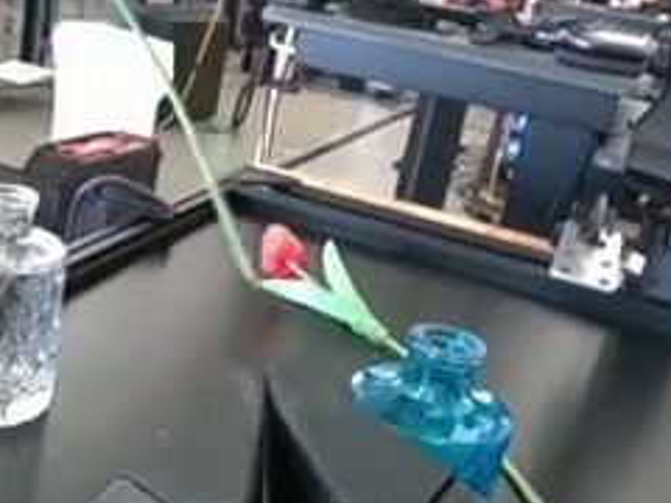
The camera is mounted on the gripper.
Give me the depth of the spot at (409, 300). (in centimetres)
~68.6cm

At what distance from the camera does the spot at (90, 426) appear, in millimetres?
~428mm

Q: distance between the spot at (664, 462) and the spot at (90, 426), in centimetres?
~31.7cm

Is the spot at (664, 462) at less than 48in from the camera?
Yes

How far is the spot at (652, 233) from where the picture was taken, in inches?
~29.5in

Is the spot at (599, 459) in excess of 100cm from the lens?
No

